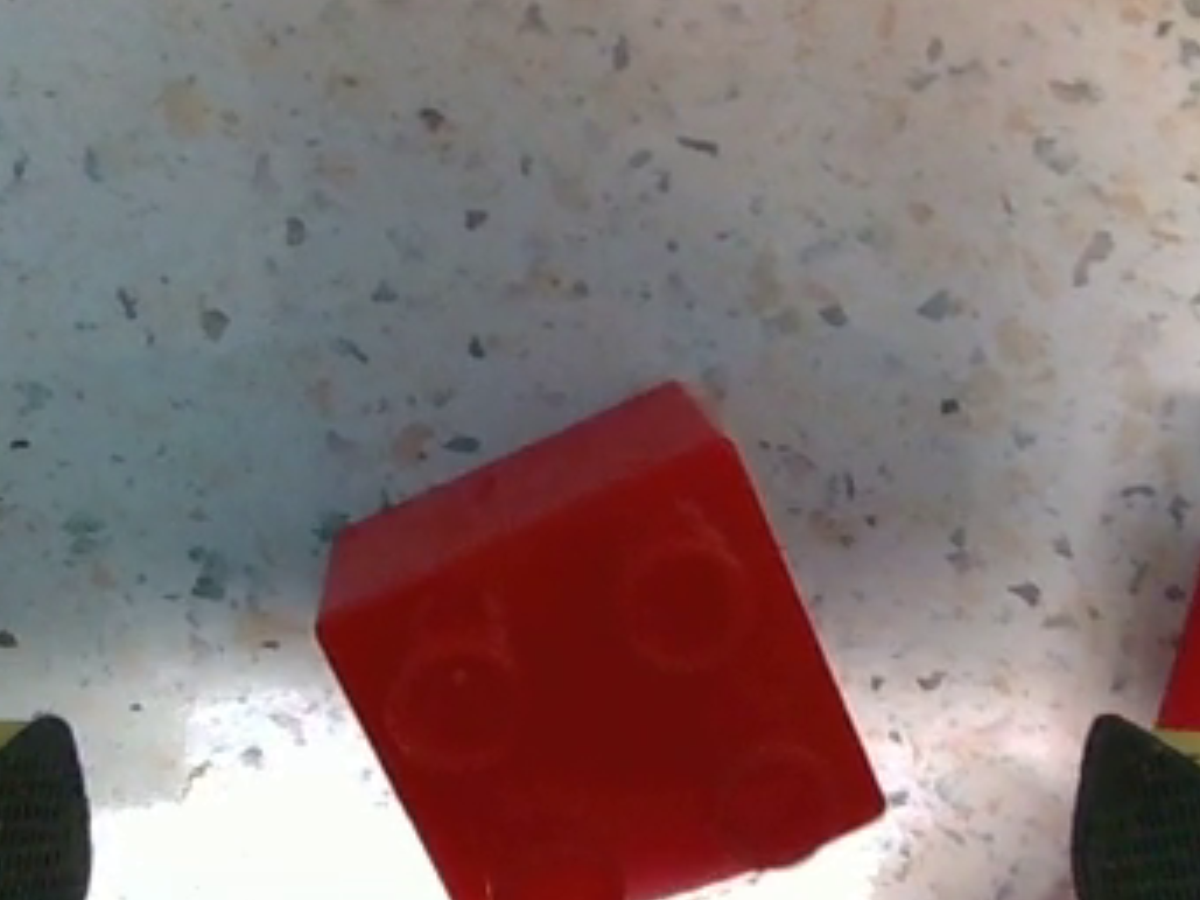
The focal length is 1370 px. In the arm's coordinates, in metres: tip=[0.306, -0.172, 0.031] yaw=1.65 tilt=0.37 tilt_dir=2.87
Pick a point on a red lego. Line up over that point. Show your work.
Red lego: pixel (568, 639)
Going straight down, the gripper lands at: (579, 789)
Error right in the picture ≈ -0.001 m
Error up in the picture ≈ 0.011 m
Picture right, in the arm's axes = (cos(yaw), sin(yaw)) = (cos(1.65), sin(1.65)) = (-0.079, 0.997)
Picture up, in the arm's axes = (-sin(yaw), cos(yaw)) = (-0.997, -0.079)
Move = error right × picture right + error up × picture up = -0.001 × (-0.079, 0.997) + 0.011 × (-0.997, -0.079) = (-0.011, -0.002) m
Target = tip + move = (0.306, -0.172) + (-0.011, -0.002) = (0.295, -0.174) m
Distance to move = √((-0.011)² + (-0.002)²) = 0.011 m
Lined up before the move (within 0.02 m)? 0.011 < 0.02, so yes
